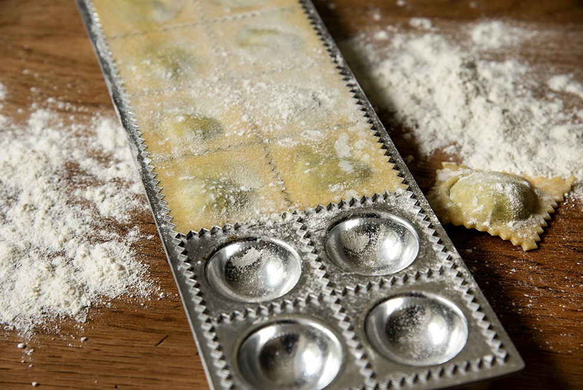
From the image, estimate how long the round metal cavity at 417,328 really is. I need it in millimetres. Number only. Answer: 34
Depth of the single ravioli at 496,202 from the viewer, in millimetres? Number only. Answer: 375
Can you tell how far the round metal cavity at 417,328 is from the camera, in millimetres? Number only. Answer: 336
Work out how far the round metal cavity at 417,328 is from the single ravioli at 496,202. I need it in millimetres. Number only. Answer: 67
